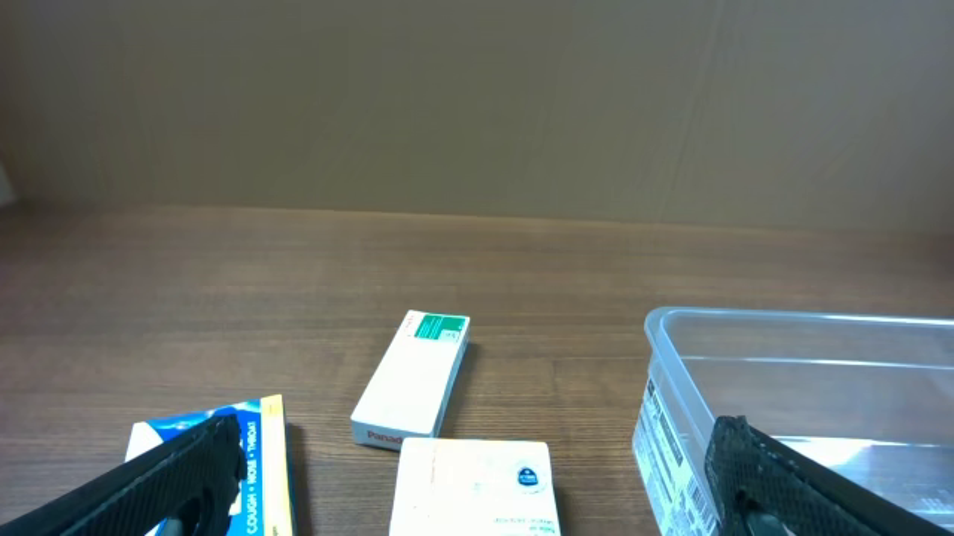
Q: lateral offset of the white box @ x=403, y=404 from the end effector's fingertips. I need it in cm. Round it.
left 5cm
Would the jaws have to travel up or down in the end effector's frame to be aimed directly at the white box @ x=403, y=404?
down
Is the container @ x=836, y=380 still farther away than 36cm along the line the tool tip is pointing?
no
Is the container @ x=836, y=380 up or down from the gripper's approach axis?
down
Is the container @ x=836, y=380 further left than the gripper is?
no
